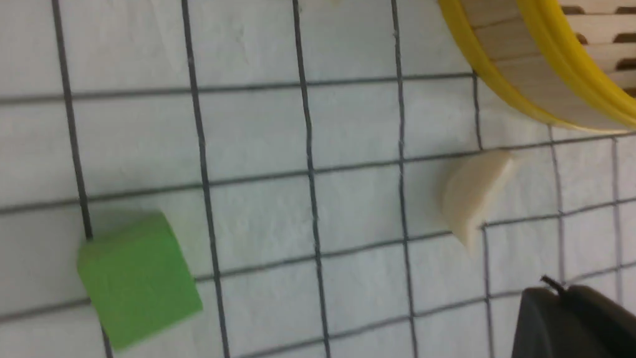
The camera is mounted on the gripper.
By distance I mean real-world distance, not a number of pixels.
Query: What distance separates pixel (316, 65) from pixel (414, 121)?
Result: 5.9 cm
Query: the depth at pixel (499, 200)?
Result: 31.2 cm
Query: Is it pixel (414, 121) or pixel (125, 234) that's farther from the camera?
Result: pixel (414, 121)
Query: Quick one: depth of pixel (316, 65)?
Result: 26.8 cm
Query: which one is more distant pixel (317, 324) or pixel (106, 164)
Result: pixel (317, 324)
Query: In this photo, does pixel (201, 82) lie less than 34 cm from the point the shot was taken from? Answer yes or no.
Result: yes
